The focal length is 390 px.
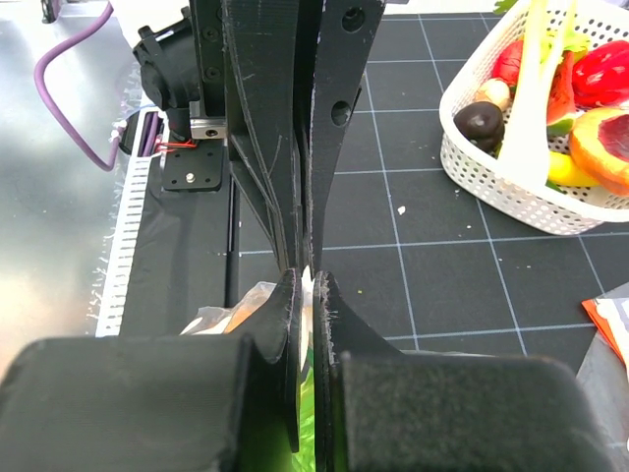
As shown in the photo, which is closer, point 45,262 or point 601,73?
point 45,262

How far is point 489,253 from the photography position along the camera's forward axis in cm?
43.3

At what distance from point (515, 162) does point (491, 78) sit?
0.189m

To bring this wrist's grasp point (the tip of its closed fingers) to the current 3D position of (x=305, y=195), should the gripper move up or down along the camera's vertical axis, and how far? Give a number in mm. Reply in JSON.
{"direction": "up", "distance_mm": 34}

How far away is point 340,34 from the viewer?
0.126 metres

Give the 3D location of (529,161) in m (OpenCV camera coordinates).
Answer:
(0.226, -0.078, 0.404)

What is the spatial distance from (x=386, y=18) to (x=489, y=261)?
0.445 m

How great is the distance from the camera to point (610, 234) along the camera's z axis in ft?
1.465

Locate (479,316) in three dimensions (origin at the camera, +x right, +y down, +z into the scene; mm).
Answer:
(169, 84, 398)

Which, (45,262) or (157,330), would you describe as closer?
(157,330)

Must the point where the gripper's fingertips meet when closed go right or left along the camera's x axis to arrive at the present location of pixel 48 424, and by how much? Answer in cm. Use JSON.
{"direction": "left", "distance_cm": 1.8}

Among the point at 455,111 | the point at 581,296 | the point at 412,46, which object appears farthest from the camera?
the point at 412,46

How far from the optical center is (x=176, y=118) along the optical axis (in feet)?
1.467

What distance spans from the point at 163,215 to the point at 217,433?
0.438 metres

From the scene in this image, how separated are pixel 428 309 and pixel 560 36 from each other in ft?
1.267

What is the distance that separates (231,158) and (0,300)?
0.362 metres

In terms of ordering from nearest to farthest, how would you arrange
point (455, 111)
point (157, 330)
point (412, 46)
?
point (157, 330)
point (455, 111)
point (412, 46)

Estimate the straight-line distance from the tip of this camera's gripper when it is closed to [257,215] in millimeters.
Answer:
55

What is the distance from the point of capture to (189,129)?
0.466 metres

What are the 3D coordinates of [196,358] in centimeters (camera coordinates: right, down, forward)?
(-1.1, 1.1, 3.6)

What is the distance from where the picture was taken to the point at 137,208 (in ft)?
1.469

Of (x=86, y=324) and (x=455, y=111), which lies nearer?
(x=86, y=324)

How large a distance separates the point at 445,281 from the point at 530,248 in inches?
4.41

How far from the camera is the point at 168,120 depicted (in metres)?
0.465

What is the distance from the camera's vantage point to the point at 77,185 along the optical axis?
0.462 m

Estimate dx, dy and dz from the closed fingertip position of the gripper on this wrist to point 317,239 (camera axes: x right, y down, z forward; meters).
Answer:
(0.004, -0.016, 0.014)

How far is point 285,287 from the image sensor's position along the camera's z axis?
0.409ft
